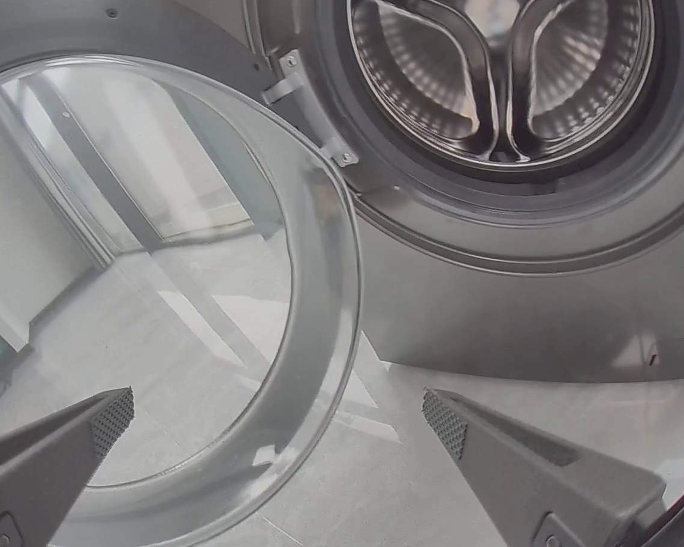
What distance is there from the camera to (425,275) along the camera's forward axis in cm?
38.5

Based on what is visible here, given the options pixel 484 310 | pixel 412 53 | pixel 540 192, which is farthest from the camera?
pixel 412 53

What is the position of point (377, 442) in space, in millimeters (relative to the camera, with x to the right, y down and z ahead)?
(65, 274, 488)

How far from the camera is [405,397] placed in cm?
53.1

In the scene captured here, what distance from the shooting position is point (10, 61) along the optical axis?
79mm

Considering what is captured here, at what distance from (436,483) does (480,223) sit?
35.4 cm

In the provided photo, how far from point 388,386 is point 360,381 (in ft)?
0.192

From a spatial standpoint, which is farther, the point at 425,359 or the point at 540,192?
the point at 425,359

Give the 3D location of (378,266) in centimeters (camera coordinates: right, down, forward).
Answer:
(4.7, -0.8, 40.9)

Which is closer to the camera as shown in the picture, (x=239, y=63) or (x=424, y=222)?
(x=239, y=63)

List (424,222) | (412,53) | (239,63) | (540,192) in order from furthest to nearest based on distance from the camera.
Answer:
1. (412,53)
2. (424,222)
3. (540,192)
4. (239,63)

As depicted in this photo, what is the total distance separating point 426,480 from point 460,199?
0.381 m

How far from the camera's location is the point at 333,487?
45.1 centimetres

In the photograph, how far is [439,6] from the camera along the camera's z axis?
1.229 feet

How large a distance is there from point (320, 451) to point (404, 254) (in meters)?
0.372

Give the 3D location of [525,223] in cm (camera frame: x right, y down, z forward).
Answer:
(17.7, -4.3, 28.4)

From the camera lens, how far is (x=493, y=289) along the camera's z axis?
0.354m

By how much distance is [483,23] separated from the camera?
0.368 m

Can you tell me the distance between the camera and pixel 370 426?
515 mm

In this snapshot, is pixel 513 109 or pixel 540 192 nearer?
pixel 540 192

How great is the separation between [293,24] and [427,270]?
0.300 m

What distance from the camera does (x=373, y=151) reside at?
29.8cm

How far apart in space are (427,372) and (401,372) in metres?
0.050
